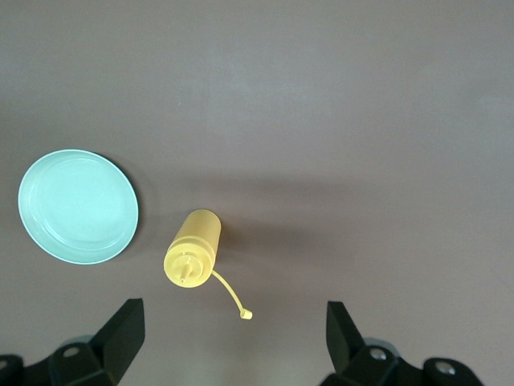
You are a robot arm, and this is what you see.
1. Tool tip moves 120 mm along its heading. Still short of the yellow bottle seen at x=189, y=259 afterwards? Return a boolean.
true
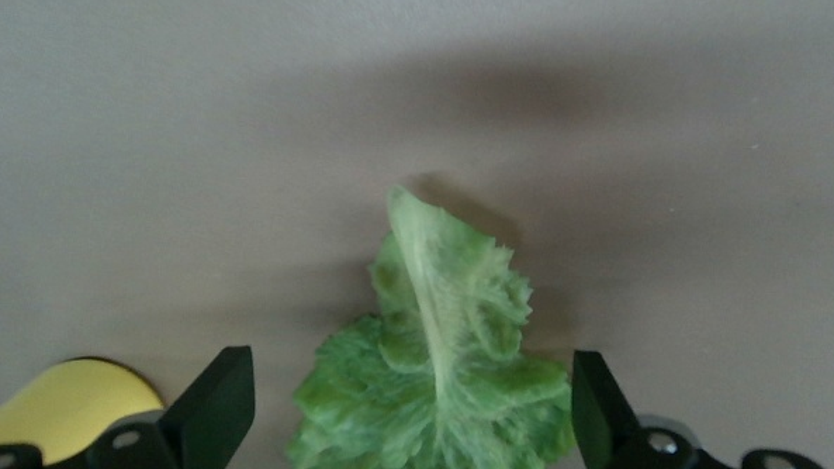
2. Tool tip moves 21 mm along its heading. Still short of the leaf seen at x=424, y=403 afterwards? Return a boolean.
true
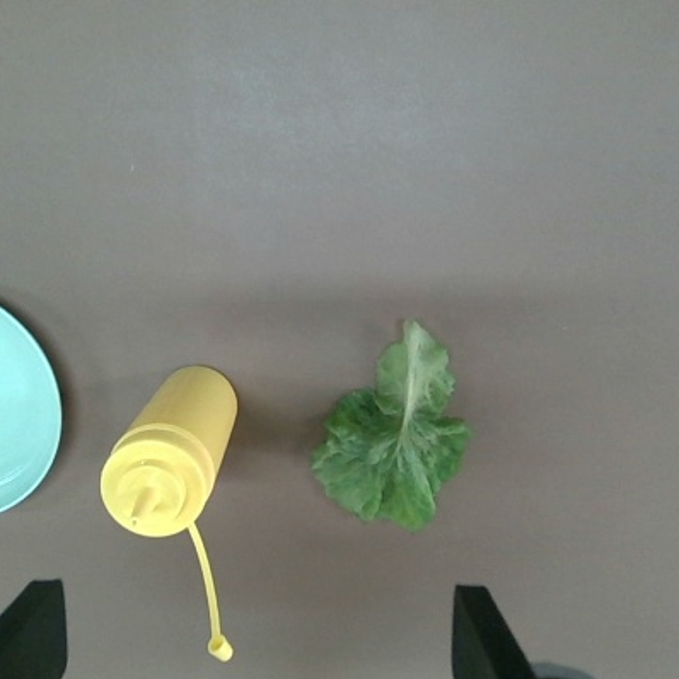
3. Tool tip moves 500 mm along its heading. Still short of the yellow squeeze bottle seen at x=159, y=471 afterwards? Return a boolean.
false
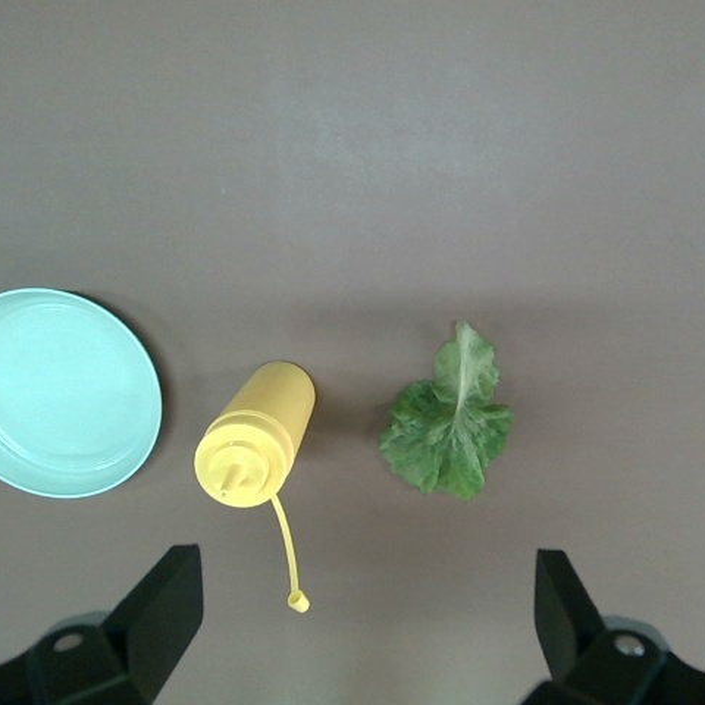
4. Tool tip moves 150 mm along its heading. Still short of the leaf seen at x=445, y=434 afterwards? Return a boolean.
true
